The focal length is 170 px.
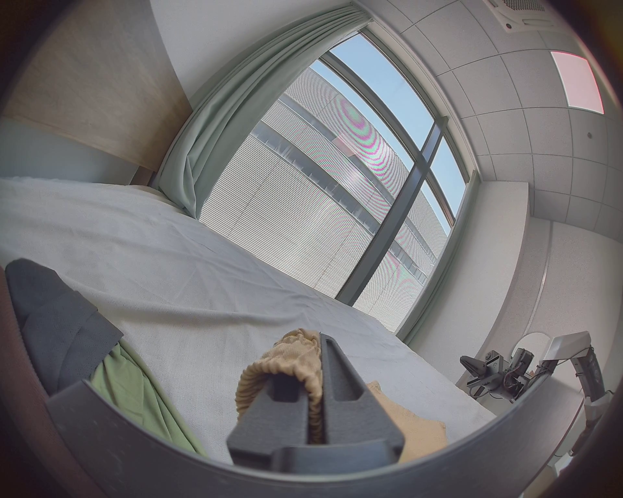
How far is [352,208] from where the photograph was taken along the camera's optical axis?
4.295 ft

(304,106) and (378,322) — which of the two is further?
(378,322)

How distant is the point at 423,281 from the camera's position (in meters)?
1.780

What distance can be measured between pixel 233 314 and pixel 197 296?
7.8 cm

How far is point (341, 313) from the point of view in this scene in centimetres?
92.2

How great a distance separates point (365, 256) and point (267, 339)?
1275mm

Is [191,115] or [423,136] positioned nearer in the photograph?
[191,115]

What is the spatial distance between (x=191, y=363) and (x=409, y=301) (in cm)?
210.7

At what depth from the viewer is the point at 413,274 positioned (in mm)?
1674

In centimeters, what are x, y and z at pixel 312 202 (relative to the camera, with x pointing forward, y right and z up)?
(115.7, 1.0, 33.4)

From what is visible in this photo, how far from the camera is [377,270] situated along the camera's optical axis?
4.766 feet

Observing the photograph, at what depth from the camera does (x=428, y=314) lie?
1.679 m

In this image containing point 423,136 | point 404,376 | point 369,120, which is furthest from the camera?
point 423,136

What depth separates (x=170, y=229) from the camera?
0.446 m

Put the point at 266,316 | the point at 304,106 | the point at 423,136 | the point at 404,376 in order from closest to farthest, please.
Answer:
the point at 266,316
the point at 404,376
the point at 304,106
the point at 423,136

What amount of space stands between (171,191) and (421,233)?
210.8cm

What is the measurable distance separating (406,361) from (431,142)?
81.99 inches

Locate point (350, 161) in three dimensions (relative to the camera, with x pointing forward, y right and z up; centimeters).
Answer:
(122.2, 31.2, 69.9)

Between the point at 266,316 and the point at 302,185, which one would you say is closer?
the point at 266,316

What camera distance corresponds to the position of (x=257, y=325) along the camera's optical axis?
330 mm

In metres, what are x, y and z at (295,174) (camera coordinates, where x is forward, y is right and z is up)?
(1.059, -0.105, 0.505)

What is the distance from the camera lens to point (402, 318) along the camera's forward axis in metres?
1.755

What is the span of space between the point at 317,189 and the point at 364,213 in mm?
485
